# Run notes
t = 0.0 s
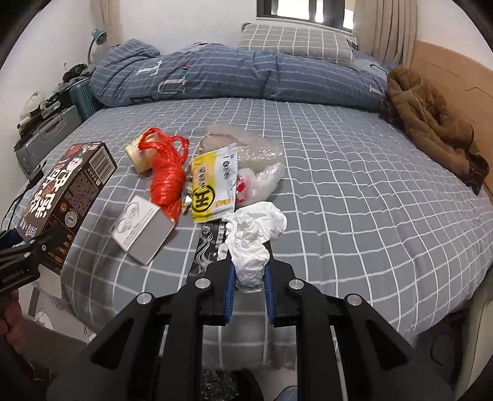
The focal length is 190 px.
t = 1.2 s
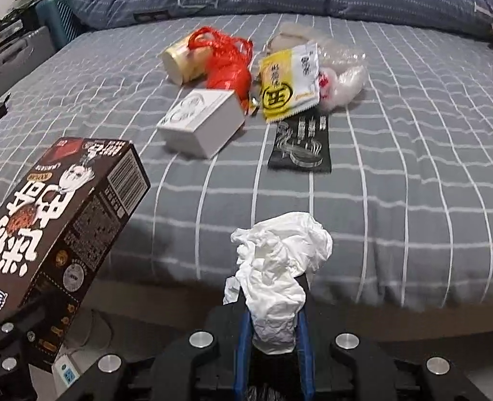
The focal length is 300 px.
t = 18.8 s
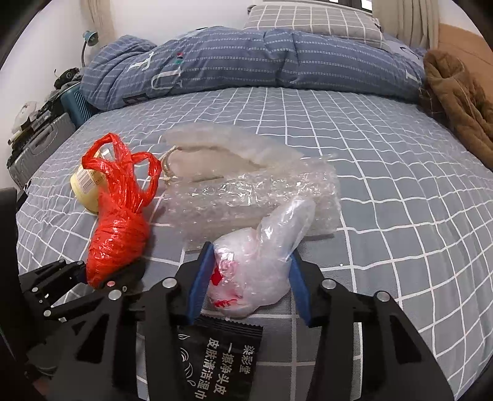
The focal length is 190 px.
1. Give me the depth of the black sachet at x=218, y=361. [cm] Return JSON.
{"answer_cm": 9.2}
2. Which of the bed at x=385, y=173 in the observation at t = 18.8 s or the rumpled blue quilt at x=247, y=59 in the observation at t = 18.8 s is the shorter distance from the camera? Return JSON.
{"answer": "bed"}
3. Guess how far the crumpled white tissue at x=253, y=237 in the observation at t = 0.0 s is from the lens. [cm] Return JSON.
{"answer_cm": 10.8}
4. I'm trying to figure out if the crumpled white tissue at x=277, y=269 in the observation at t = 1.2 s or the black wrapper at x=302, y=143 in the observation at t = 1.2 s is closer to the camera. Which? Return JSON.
{"answer": "crumpled white tissue"}
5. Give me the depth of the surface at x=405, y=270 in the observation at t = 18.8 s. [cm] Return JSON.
{"answer_cm": 12.3}
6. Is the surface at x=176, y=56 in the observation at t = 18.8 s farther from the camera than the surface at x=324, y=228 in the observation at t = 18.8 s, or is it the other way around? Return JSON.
{"answer": "surface at x=176, y=56 in the observation at t = 18.8 s"}
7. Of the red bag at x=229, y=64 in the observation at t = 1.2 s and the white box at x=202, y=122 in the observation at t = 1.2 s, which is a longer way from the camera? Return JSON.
{"answer": "red bag"}
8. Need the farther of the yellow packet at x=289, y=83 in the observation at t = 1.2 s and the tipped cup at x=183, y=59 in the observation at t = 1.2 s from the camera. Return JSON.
{"answer": "tipped cup"}
